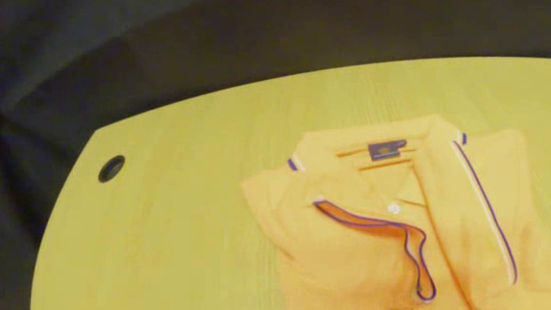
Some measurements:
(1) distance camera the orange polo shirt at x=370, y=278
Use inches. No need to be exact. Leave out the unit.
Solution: 8
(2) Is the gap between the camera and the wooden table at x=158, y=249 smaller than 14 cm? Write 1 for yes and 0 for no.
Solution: 0
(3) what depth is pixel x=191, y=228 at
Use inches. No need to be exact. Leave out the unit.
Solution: 13
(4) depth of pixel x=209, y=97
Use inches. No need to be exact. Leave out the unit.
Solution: 21
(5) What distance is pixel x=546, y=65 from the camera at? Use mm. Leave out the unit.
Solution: 347
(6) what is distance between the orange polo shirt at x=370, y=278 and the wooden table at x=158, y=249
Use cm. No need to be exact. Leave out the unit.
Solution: 23
